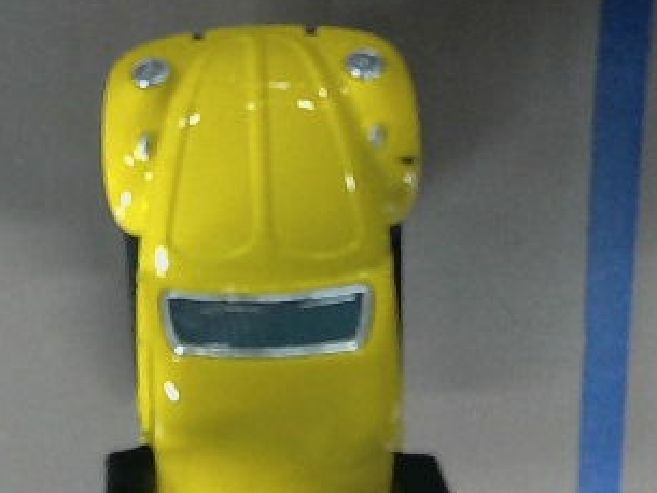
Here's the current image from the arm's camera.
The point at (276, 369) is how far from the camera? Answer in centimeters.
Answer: Approximately 14.3 cm.
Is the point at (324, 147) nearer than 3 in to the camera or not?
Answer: No.
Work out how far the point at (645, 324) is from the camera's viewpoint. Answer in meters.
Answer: Approximately 0.234 m.
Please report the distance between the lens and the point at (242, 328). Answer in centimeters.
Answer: Approximately 14.1 cm.
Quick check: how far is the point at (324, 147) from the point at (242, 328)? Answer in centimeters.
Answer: Approximately 2.8 cm.
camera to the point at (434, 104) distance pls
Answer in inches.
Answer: Approximately 8.1 in.
